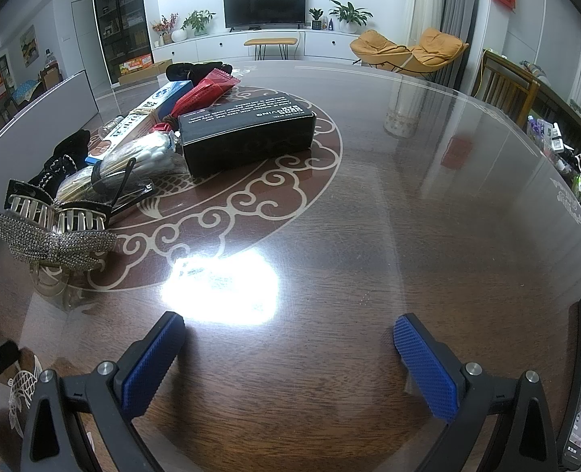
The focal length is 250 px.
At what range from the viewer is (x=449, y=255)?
0.150 metres

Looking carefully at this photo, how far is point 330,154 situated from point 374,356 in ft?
0.562

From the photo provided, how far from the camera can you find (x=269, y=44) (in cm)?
199.2

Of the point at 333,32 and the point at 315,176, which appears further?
the point at 333,32

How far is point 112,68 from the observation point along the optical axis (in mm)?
2167

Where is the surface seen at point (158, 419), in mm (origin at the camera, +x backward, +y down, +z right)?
(-86, 92, -66)

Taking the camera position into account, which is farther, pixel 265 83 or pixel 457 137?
pixel 265 83

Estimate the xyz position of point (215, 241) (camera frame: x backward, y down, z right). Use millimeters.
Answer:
(-155, 3, -48)

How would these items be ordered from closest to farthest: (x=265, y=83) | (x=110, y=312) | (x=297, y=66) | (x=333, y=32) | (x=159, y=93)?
1. (x=110, y=312)
2. (x=159, y=93)
3. (x=265, y=83)
4. (x=297, y=66)
5. (x=333, y=32)

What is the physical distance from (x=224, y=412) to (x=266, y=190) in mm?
150

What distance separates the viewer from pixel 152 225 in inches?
6.45

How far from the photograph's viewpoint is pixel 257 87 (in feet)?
1.123

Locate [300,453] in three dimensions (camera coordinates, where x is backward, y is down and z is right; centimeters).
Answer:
(-8.1, 9.9, 0.5)

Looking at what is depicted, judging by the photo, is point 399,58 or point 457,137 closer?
point 457,137

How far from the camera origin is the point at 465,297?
130 millimetres

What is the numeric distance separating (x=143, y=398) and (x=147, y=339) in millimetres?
27

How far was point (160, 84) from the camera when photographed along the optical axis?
41.6 centimetres

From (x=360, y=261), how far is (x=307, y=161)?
0.105 meters

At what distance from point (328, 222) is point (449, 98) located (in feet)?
1.642

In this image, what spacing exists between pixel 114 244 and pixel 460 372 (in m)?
0.204

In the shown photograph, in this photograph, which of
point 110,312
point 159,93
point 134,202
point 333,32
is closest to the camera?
point 110,312

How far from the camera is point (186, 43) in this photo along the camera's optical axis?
80.55 inches

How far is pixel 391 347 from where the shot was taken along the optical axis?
0.373ft
